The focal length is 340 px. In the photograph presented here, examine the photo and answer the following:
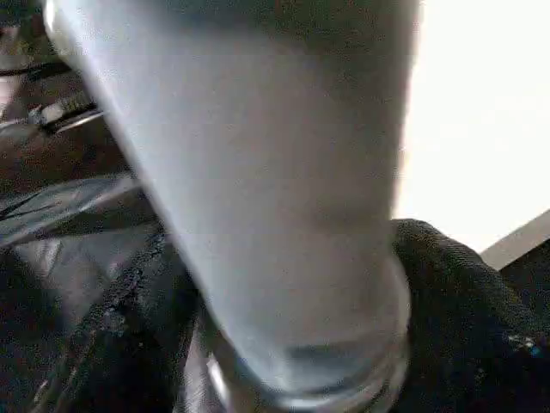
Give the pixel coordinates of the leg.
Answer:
(259,172)

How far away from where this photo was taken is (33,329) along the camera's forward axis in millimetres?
144

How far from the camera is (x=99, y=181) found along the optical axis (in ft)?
0.69
